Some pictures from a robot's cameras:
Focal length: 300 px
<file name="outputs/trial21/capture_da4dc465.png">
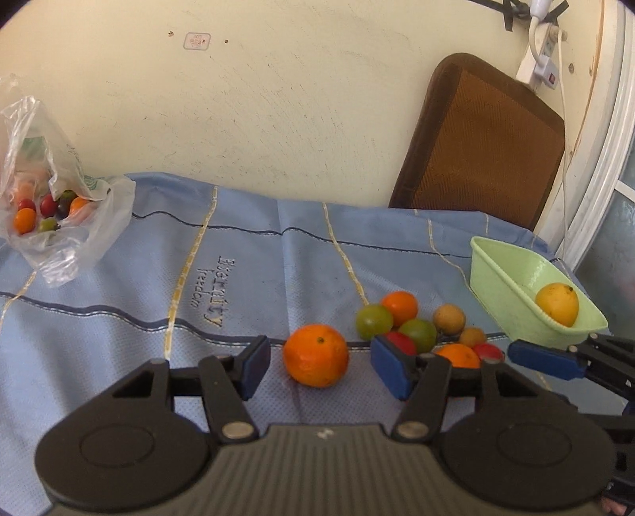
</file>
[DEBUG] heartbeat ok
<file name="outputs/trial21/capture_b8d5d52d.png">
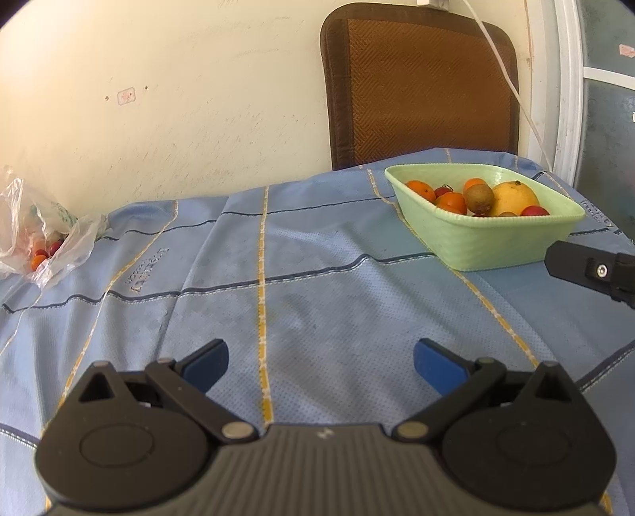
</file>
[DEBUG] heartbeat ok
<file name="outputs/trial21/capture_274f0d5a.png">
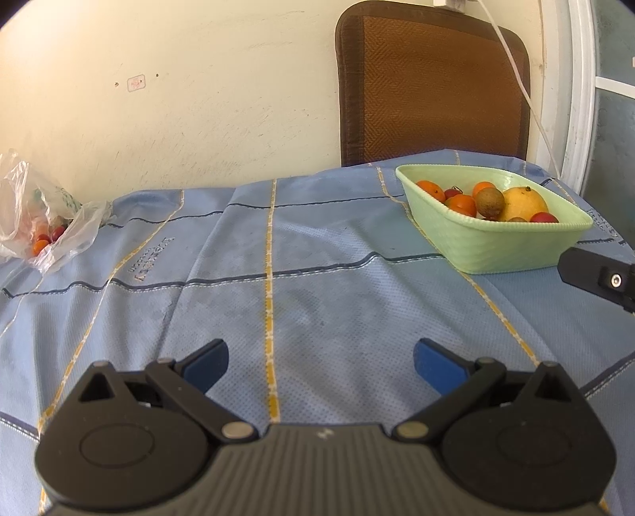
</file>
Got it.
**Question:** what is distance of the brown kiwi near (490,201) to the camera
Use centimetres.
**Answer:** 22.8 cm

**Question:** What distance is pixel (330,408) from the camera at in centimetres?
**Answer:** 13.2 cm

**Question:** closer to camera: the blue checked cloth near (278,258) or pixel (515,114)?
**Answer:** the blue checked cloth near (278,258)

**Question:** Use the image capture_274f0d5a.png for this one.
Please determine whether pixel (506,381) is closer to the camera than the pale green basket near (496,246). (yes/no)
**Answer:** yes

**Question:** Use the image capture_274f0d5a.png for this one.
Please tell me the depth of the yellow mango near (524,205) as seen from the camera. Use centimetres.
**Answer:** 21.7 cm

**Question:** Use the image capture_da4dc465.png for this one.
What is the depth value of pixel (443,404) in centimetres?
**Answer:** 6.7 cm

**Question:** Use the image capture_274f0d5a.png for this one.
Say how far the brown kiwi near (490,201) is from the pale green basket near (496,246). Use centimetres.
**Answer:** 6.2 cm

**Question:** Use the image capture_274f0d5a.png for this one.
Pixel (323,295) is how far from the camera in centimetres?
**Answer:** 20.8 cm

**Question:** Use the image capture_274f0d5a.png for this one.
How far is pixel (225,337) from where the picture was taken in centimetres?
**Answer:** 17.5 cm

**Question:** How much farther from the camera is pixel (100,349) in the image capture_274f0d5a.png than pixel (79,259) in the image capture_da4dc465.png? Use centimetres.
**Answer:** 2.2 cm

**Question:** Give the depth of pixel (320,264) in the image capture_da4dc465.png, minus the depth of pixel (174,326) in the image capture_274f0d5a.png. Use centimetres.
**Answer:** 10.4 cm

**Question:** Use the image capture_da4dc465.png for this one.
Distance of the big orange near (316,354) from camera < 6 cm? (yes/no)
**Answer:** no

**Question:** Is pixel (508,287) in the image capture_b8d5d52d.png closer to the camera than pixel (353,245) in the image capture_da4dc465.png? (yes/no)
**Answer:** yes

